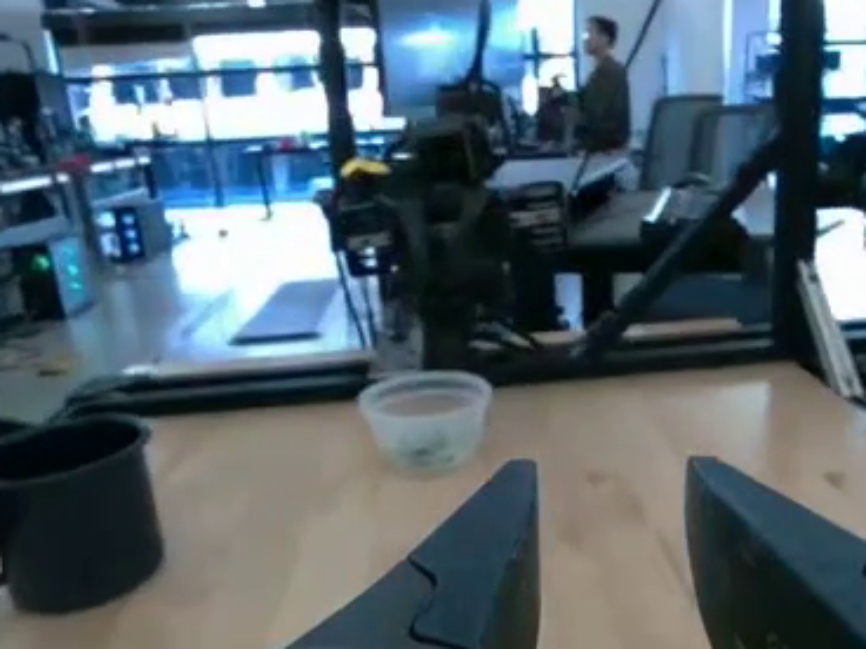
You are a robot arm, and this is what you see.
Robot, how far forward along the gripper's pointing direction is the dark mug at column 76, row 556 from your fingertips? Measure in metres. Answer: 0.275 metres
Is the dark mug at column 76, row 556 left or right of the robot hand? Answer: left
